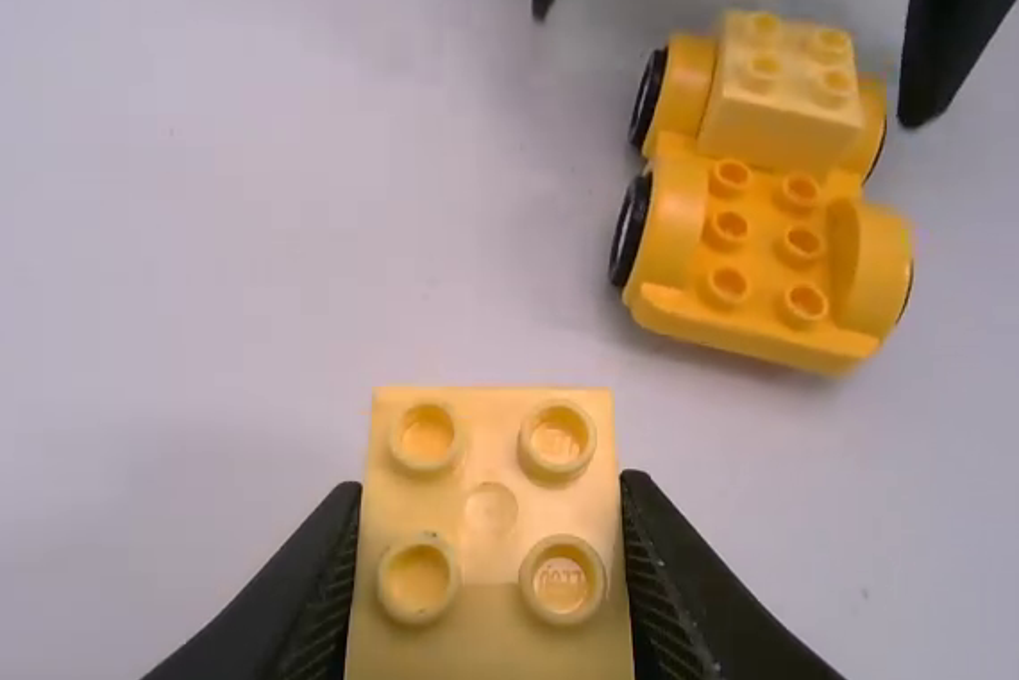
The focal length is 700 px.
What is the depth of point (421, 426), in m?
0.089
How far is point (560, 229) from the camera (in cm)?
18.0
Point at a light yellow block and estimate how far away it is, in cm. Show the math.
Position in the image: (490, 552)
Opposite edges: (360, 537), (621, 537)
Apparent size = 621 - 360 = 261 px
Real size: about 3.1 cm
Depth = focal length * real size / apparent size = 700 * 3.1 / 261 = 8.3 cm
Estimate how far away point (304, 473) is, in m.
0.139
